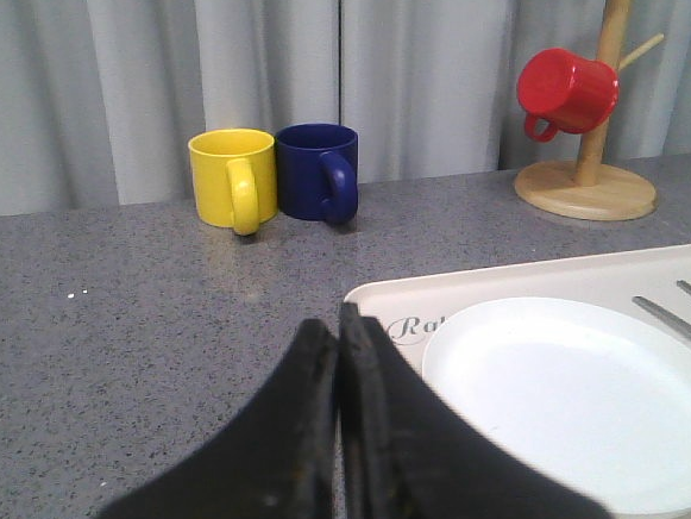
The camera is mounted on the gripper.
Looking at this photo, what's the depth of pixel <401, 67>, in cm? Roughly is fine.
66 centimetres.
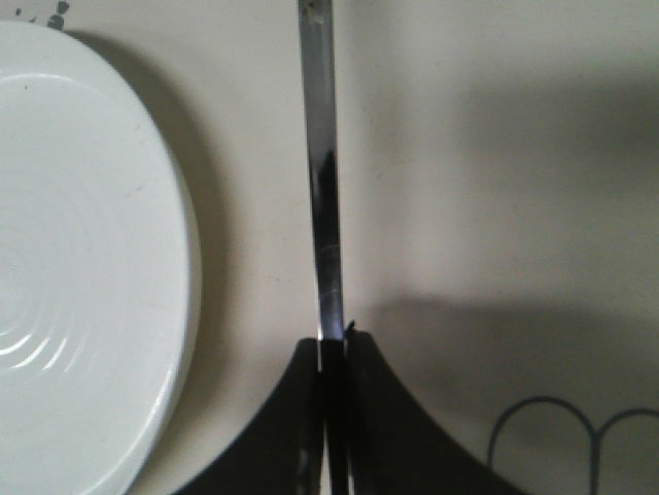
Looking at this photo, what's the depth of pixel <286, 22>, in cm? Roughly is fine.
16 centimetres.
